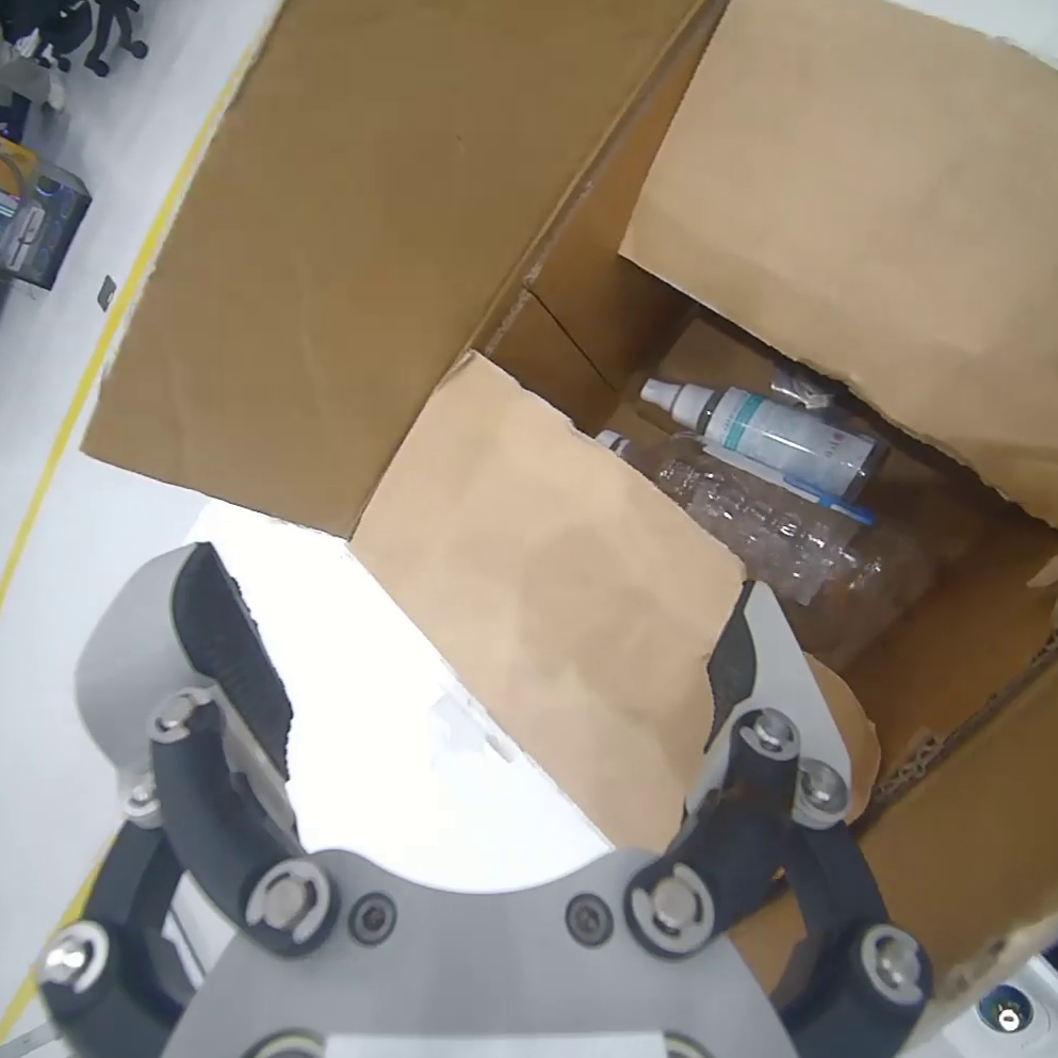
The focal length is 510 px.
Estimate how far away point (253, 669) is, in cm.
10.3
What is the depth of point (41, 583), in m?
2.036
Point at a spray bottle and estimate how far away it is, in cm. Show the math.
Position in the image: (768, 432)
Opposite edges: (645, 384), (870, 473)
Apparent size = √((870 - 645)² + (473 - 384)²) = 242 px
True size ≈ 14.0 cm
Distance from the camera = focal length × true size / apparent size = 510 × 14.0 / 242 = 29.5 cm
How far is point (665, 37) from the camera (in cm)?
18.9
